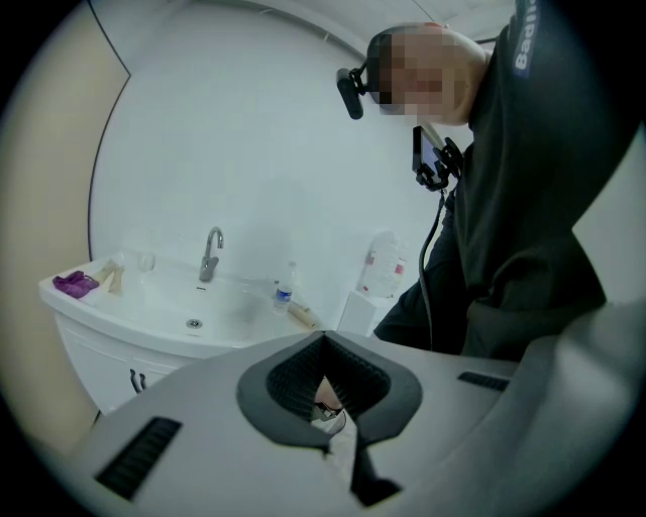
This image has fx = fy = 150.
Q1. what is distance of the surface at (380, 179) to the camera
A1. approx. 103.0 centimetres

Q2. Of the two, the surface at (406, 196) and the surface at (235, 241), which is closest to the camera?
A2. the surface at (235, 241)

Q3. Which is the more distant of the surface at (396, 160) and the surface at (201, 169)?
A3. the surface at (396, 160)

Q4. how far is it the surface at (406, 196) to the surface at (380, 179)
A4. approx. 35.7 centimetres

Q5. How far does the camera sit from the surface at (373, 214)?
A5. approx. 106.3 centimetres

